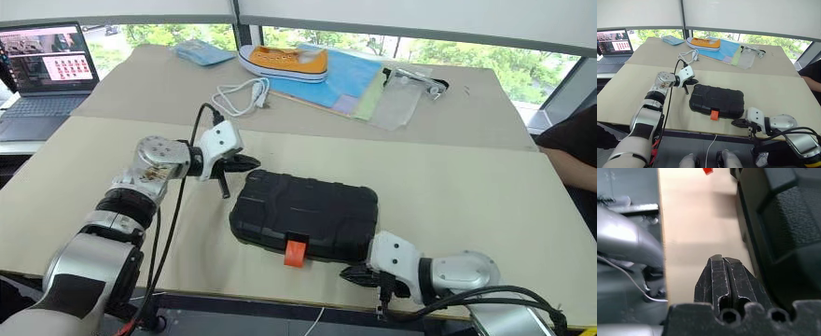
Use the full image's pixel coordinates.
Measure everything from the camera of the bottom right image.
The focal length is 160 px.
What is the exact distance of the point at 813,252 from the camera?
7.8 centimetres

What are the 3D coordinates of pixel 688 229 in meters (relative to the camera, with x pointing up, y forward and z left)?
(0.018, 0.134, 0.016)

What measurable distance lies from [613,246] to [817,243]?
394mm

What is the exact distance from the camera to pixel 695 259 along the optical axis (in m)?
0.123

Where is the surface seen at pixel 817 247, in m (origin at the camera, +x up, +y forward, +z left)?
(0.002, 0.078, -0.052)

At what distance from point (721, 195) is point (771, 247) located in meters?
0.078

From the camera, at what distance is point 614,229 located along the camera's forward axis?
1.172 ft

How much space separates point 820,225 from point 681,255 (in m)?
0.089

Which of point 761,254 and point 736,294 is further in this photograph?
point 761,254

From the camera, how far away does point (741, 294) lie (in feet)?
0.206

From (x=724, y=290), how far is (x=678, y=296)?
0.055 m

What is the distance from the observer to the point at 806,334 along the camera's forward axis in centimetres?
4.5

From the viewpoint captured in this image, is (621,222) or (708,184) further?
(621,222)

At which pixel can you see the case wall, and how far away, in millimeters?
(795, 220), 84 millimeters

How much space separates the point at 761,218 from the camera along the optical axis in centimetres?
10.6

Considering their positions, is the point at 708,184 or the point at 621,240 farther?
the point at 621,240

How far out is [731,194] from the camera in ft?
0.502

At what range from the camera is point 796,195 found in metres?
0.088
